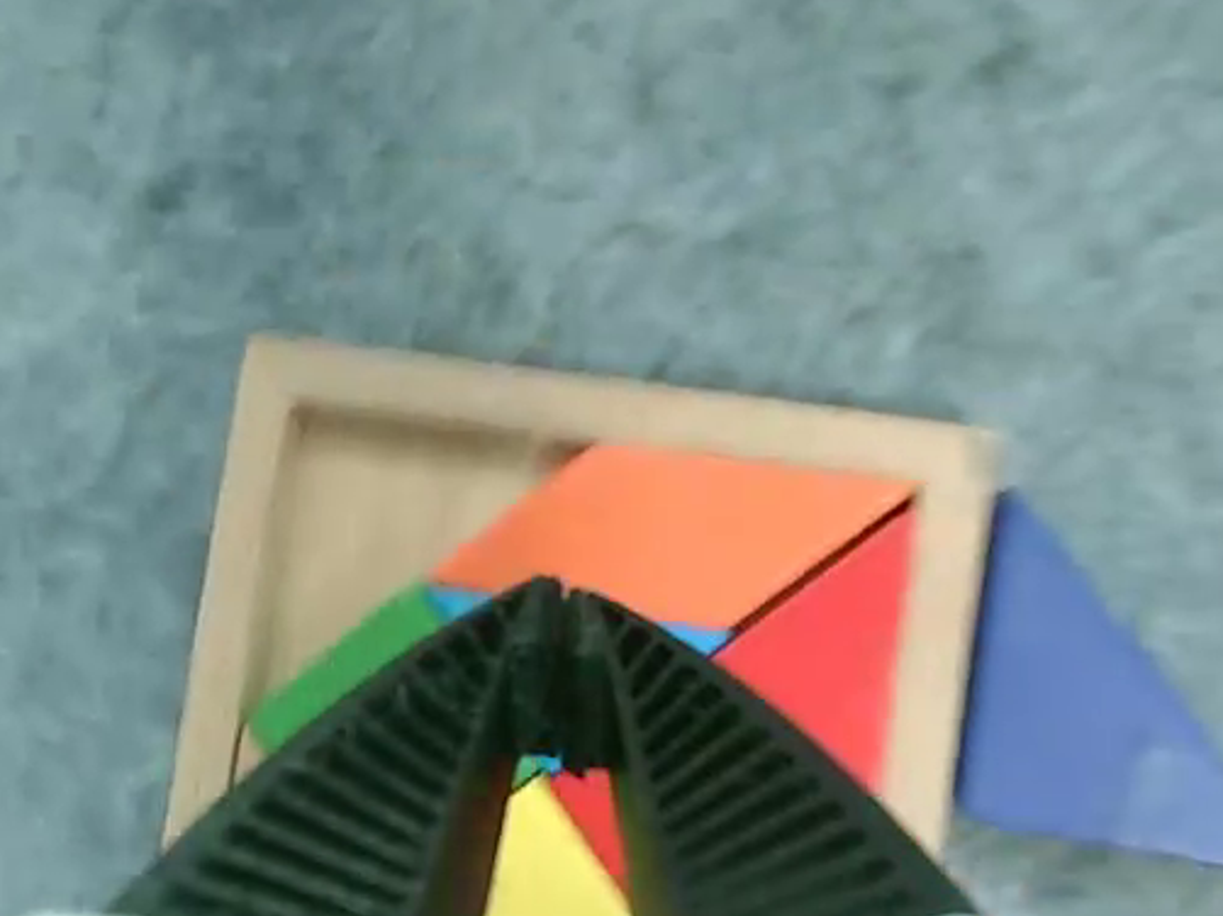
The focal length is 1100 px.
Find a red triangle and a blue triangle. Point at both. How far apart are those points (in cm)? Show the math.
Red triangle: pixel (817, 656), depth ≈ 16.0 cm
Blue triangle: pixel (1082, 749), depth ≈ 15.4 cm
Gap across the image ≈ 3.8 cm
Depth gap = 16.0 - 15.4 = 0.6 cm
Total distance = √(gap across the image² + depth gap²) = √(3.8² + 0.6²) = 3.8 cm
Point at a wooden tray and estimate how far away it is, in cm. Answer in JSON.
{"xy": [373, 456], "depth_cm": 18.4}
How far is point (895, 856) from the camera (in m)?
0.085
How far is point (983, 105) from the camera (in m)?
0.172
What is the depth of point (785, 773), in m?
0.097
